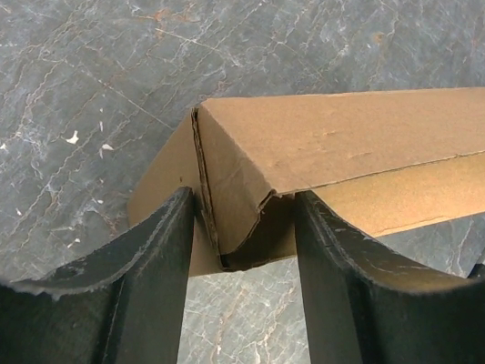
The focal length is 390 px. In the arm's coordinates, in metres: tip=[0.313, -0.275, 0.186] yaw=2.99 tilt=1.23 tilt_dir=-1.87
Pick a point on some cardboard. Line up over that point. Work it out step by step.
Cardboard: at (417, 158)
Going straight down, the gripper lands at: (243, 195)
Error right in the picture ≈ 0.051 m
Error up in the picture ≈ 0.010 m
Picture right, in the arm's axes = (cos(yaw), sin(yaw)) = (cos(2.99), sin(2.99)) = (-0.989, 0.151)
Picture up, in the arm's axes = (-sin(yaw), cos(yaw)) = (-0.151, -0.989)
Move = error right · picture right + error up · picture up = 0.051 · (-0.989, 0.151) + 0.010 · (-0.151, -0.989) = (-0.052, -0.002) m
Target = tip + move = (0.313, -0.275) + (-0.052, -0.002) = (0.261, -0.277) m
Distance to move = √((-0.052)² + (-0.002)²) = 0.052 m
Lined up already (within 0.02 m)? 0.052 ≥ 0.02, so no
